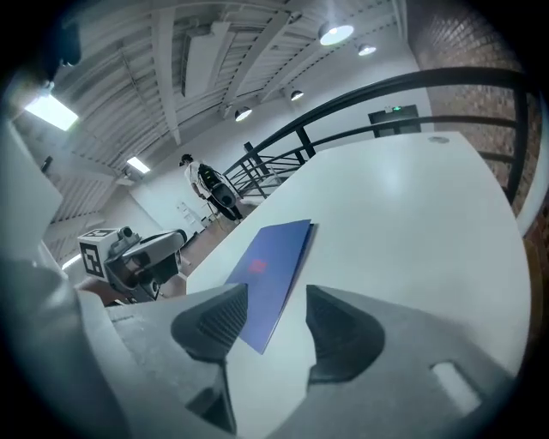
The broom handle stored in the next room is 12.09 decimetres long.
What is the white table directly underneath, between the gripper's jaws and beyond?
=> A blue-purple folder or booklet
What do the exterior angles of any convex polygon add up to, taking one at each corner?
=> They always add up to 360 degrees.
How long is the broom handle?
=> 12.09 decimetres
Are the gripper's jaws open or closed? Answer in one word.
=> Open
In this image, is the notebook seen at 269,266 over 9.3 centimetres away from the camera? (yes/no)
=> yes
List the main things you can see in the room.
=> Table, booklet, gripper, person, railing, ceiling lights
